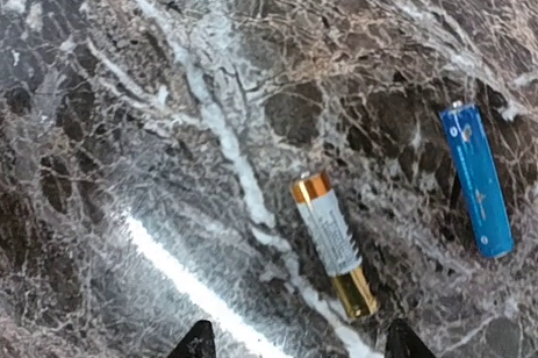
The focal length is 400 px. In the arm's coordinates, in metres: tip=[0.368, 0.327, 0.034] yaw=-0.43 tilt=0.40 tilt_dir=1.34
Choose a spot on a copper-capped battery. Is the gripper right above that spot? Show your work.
Copper-capped battery: at (315, 197)
Going straight down, the gripper lands at: (304, 307)
Gap right in the image ≈ 0.003 m
Gap up in the image ≈ 0.037 m
Image right, in the arm's axes = (cos(yaw), sin(yaw)) = (cos(-0.43), sin(-0.43)) = (0.909, -0.417)
Image up, in the arm's axes = (-sin(yaw), cos(yaw)) = (0.417, 0.909)
Move = gap right × image right + gap up × image up = 0.003 × (0.909, -0.417) + 0.037 × (0.417, 0.909) = (0.018, 0.032) m
Target = tip + move = (0.368, 0.327) + (0.018, 0.032) = (0.386, 0.359) m
Distance to move = √(0.018² + 0.032²) = 0.037 m
Lined up (within 0.02 m)? 0.037 ≥ 0.02, so no
